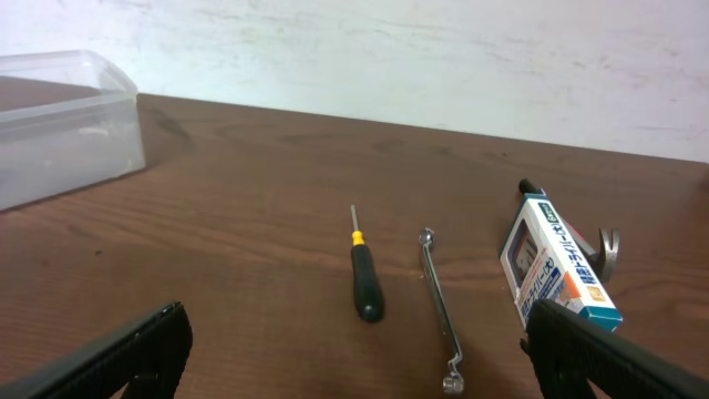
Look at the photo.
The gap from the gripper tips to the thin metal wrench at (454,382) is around 195 millimeters.
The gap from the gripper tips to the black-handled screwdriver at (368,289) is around 203 millimeters.
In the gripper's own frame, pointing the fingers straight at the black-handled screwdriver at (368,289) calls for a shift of 13 millimeters right and 119 millimeters down.
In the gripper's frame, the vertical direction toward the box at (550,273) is down.
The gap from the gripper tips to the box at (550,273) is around 227 millimeters.
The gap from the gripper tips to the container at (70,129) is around 386 millimeters.
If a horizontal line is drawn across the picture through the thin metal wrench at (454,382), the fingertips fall above it.
